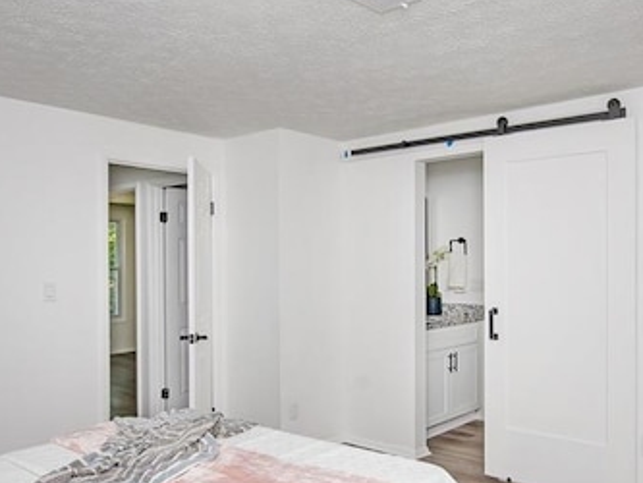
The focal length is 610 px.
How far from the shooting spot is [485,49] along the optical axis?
282 centimetres

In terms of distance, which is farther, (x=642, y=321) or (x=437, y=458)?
(x=437, y=458)

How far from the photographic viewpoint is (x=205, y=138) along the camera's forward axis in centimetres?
490

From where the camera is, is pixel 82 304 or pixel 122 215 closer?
pixel 82 304

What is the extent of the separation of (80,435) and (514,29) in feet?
8.42

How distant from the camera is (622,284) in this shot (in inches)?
129

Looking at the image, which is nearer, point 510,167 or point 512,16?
point 512,16

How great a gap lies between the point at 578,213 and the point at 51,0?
2.81 meters

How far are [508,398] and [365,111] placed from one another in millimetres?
2097

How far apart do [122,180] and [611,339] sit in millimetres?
4385

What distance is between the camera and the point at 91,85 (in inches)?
143

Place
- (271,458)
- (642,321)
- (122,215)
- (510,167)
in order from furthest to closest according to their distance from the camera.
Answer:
(122,215) → (510,167) → (642,321) → (271,458)

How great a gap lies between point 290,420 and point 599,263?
2.45 m

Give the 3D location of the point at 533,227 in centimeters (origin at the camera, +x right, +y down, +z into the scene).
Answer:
(135, -9, 368)

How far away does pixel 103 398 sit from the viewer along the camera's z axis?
4.23 metres

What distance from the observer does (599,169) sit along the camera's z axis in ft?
11.1

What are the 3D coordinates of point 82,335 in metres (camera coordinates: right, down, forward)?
(-1.52, 0.62, 4.17)

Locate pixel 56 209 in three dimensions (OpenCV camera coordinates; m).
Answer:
(-1.62, -0.18, 4.13)

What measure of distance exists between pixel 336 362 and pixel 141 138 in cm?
219

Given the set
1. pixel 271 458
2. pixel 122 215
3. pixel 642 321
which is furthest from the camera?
pixel 122 215

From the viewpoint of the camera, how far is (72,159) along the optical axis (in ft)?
13.8

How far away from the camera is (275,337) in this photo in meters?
4.45

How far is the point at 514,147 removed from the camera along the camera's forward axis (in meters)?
3.78
